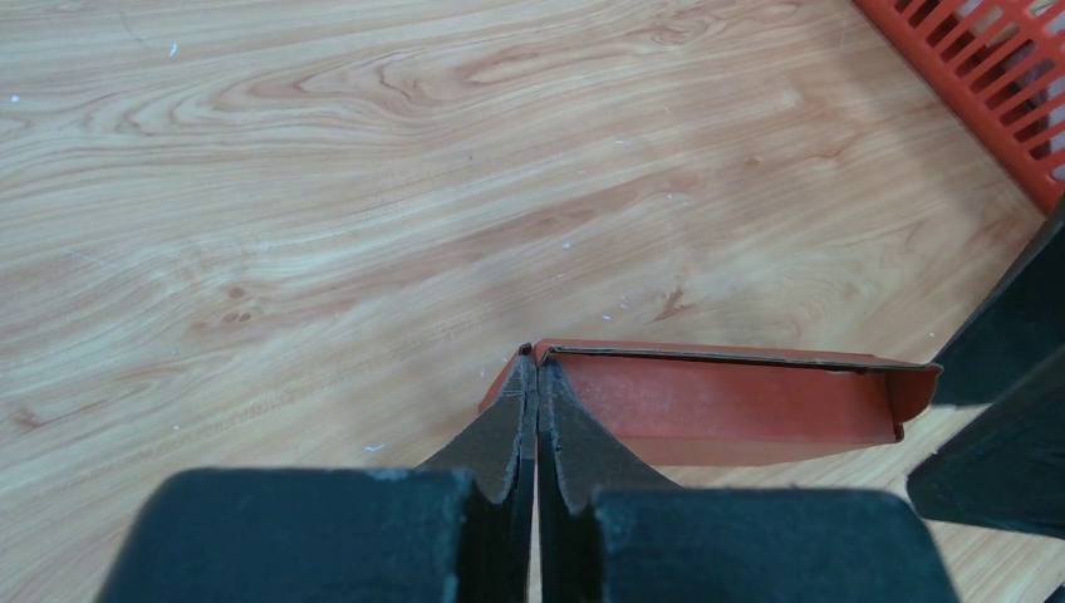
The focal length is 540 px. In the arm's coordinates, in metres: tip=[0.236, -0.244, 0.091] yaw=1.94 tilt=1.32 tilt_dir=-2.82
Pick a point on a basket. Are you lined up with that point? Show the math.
Basket: at (977, 44)
Where the gripper would land, going straight down: (494, 429)
Gap right in the image: about 0.291 m
Gap up in the image: about 0.249 m
Image right, in the arm's axes = (cos(yaw), sin(yaw)) = (cos(1.94), sin(1.94)) = (-0.361, 0.933)
Image up, in the arm's axes = (-sin(yaw), cos(yaw)) = (-0.933, -0.361)
Move = gap right * image right + gap up * image up = 0.291 * (-0.361, 0.933) + 0.249 * (-0.933, -0.361) = (-0.337, 0.182) m
Goal = tip + move = (0.236, -0.244) + (-0.337, 0.182) = (-0.101, -0.062) m
Length of the move = sqrt((-0.337)^2 + 0.182^2) = 0.383 m
Lined up (within 0.02 m)? 0.383 >= 0.02, so no
